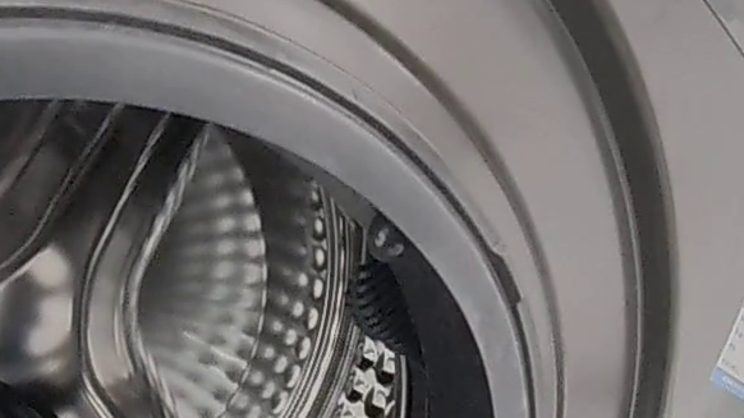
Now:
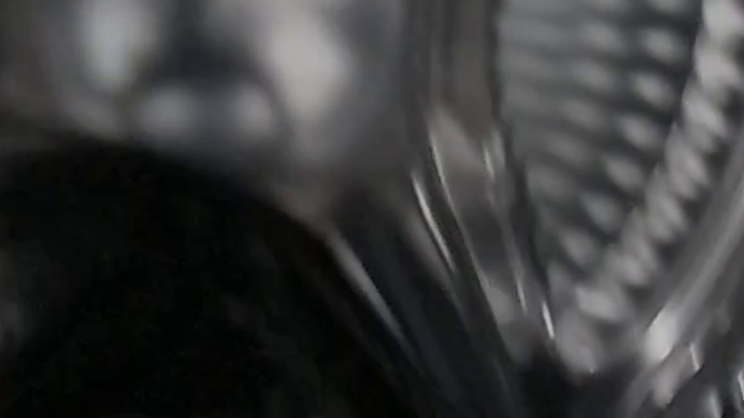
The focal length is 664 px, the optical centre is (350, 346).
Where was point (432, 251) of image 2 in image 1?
[108, 414]
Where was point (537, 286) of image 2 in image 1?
out of view
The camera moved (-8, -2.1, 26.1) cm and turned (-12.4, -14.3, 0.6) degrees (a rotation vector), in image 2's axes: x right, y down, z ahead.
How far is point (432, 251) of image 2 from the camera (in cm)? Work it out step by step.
In image 1: (108, 414)
Lens distortion: too large to triangulate
Depth ≈ 21.5 cm
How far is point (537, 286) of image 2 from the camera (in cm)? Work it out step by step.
In image 1: out of view, so can't triangulate
Depth ≈ 23.9 cm
